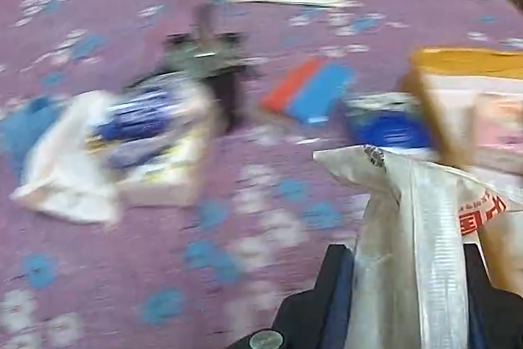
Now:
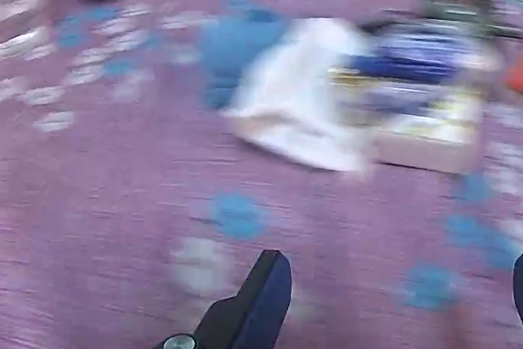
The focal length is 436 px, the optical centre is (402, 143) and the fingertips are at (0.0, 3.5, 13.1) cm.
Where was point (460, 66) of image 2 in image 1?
[167, 118]
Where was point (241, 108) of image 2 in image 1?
[24, 188]
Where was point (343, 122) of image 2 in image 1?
[105, 180]
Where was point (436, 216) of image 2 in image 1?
[177, 246]
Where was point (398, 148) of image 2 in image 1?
[139, 195]
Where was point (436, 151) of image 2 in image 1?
[166, 192]
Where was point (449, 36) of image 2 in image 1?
[164, 91]
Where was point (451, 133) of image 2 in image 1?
[174, 174]
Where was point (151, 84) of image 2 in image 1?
out of view
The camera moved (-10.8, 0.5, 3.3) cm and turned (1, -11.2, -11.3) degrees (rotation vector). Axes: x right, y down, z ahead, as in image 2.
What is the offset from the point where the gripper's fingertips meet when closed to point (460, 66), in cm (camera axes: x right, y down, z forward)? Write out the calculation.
Match in image 1: (167, 118)
Lens distortion: too large to triangulate
Depth ≈ 20.8 cm
Right of the camera = (x - centre x) · depth / focal length = (460 - 402) · 20.8 / 436 = 2.8 cm
Down from the camera = (y - centre y) · depth / focal length = (66 - 143) · 20.8 / 436 = -3.7 cm
Offset = (right, down, depth) - fingertips = (2.8, -3.7, 20.8) - (0.0, 3.5, 13.1) = (2.8, -7.2, 7.7) cm
Between the fingers? no
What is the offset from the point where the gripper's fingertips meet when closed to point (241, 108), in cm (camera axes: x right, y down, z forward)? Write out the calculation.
Match in image 1: (24, 188)
Lens distortion: too large to triangulate
Depth ≈ 18.3 cm
Right of the camera ≈ -7.1 cm
Down from the camera ≈ -1.5 cm
Offset = (right, down, depth) - fingertips = (-7.1, -1.5, 18.3) - (0.0, 3.5, 13.1) = (-7.1, -5.0, 5.2) cm
Between the fingers? no
